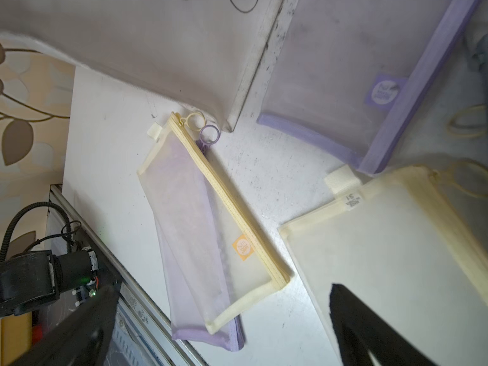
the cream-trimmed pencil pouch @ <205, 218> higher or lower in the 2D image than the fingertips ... higher
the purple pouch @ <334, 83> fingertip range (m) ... 0.182
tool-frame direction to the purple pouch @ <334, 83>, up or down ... up
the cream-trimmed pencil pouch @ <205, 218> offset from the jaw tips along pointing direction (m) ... 0.156
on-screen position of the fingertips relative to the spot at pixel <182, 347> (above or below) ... above
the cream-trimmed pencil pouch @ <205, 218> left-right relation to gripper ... left
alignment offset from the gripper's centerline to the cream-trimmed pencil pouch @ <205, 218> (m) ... left: 0.017 / down: 0.074
